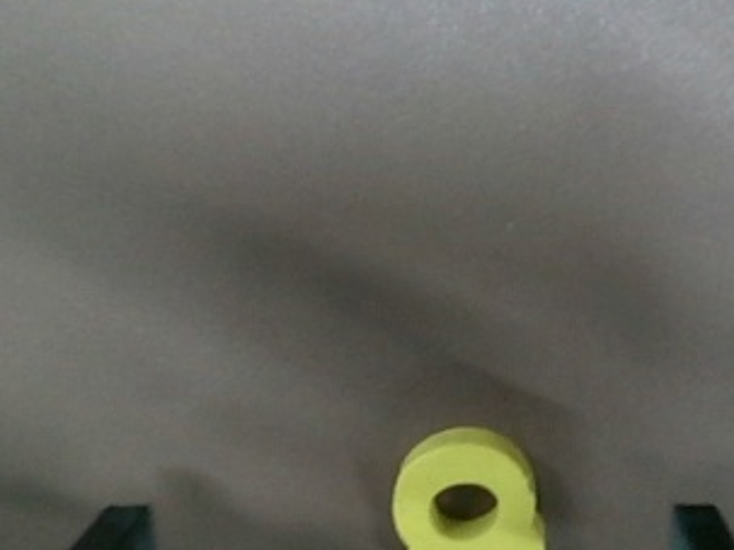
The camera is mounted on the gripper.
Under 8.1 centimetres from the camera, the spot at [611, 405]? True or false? false
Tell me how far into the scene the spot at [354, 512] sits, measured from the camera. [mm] 174 millimetres
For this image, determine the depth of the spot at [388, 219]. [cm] 16.0 centimetres
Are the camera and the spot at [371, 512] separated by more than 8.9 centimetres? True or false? true
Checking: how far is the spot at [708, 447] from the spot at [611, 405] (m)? 0.019 metres
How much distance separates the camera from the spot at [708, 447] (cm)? 16.3 centimetres
